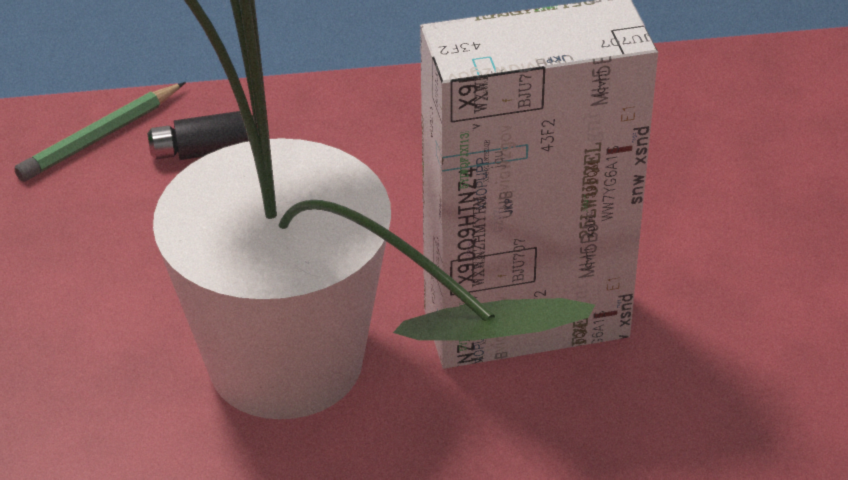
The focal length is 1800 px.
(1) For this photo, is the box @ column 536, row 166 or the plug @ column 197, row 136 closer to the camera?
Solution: box
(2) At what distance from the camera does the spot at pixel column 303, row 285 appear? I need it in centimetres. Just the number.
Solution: 71.9
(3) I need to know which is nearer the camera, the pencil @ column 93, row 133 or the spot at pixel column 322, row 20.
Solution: pencil @ column 93, row 133
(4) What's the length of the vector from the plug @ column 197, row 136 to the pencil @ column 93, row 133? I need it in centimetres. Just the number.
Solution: 5.8
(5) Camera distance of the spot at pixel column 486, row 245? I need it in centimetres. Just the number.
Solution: 75.9
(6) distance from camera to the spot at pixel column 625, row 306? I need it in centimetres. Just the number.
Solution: 80.3
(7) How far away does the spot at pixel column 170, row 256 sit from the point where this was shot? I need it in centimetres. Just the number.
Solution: 73.2
